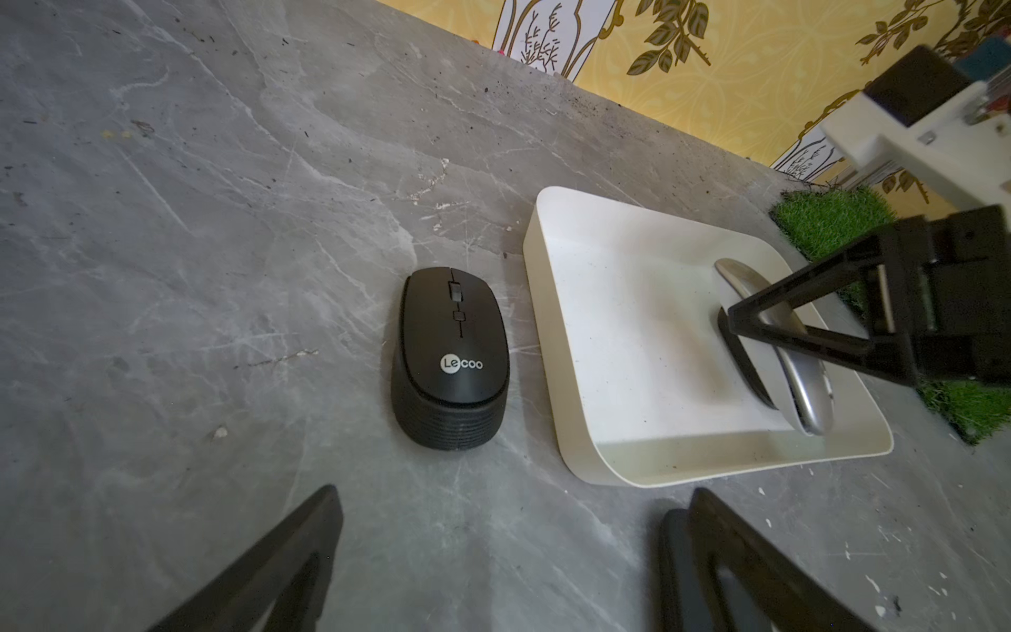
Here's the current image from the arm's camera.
The width across the black mouse works out to 5.7 cm.
At full length, the black mouse measures close to 9.5 cm.
Seen from the camera, the black mouse lies at a depth of 16.7 cm.
